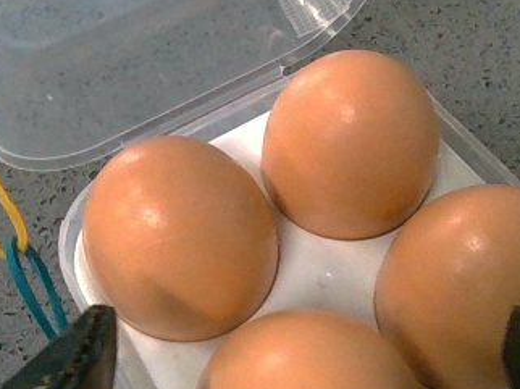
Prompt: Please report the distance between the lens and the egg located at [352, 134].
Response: about 13.6 cm

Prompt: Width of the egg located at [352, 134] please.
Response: about 3.9 cm

